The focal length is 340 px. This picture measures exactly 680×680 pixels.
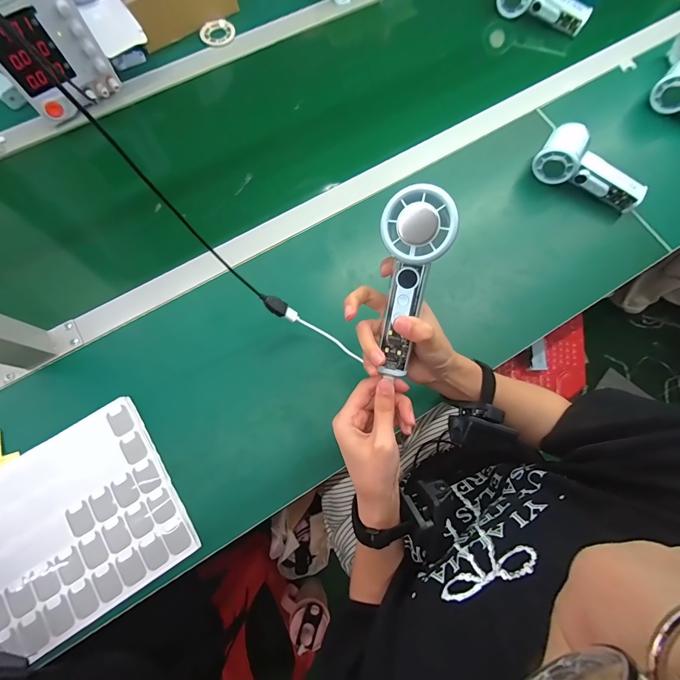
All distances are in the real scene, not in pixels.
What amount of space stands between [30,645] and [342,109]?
1011 mm

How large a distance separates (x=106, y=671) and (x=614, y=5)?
5.282ft

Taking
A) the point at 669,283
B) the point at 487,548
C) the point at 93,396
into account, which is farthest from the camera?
the point at 669,283

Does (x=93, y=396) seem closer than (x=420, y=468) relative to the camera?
Yes

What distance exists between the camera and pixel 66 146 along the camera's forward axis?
1.879ft

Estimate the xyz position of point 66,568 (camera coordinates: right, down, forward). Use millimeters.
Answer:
(-293, 246, 367)

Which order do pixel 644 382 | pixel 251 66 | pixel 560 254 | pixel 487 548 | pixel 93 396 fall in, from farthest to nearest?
pixel 644 382, pixel 251 66, pixel 560 254, pixel 93 396, pixel 487 548

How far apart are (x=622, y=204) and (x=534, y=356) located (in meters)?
0.323

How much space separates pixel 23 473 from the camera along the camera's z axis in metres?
0.391

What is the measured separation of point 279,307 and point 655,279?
1.293 metres

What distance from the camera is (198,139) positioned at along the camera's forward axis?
762mm

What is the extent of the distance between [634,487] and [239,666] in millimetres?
769

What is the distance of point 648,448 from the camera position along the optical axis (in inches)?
9.36

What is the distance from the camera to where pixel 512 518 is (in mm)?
303

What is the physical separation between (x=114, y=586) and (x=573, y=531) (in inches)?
17.30

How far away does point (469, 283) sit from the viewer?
0.472 metres

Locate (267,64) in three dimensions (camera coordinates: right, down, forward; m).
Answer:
(-0.150, -0.574, 0.712)

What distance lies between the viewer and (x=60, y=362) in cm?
43.6

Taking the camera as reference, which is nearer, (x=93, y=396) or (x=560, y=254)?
(x=93, y=396)

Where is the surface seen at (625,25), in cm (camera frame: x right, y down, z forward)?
(67.9, -74.8, 81.4)

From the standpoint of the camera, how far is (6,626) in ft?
1.142

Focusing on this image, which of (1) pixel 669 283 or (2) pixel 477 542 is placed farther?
(1) pixel 669 283

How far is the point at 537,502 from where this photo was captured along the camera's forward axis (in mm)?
298
